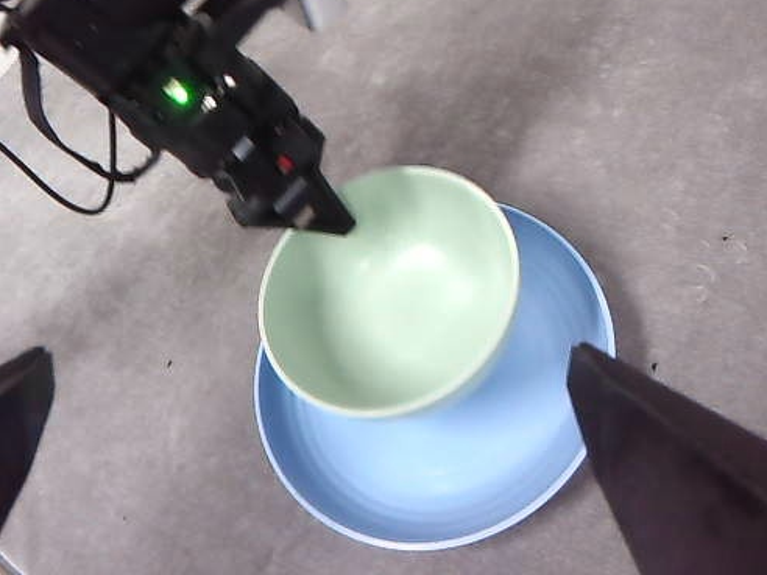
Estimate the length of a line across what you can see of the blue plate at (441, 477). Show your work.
Physical span ≈ 18.5 cm
Edges: (292, 493), (607, 307)
Span in pixels = √((607 − 292)² + (493 − 307)²) = 366 px
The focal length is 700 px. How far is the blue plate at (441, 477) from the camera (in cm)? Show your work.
Depth = focal length × physical span / span in pixels = 700 × 18.5 / 366 = 35.4 cm
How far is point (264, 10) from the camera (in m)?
0.308
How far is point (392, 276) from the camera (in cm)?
40.4
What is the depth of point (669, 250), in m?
0.379
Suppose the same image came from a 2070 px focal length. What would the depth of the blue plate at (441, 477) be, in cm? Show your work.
Depth = focal length × physical span / span in pixels = 2070 × 18.5 / 366 = 104.6 cm
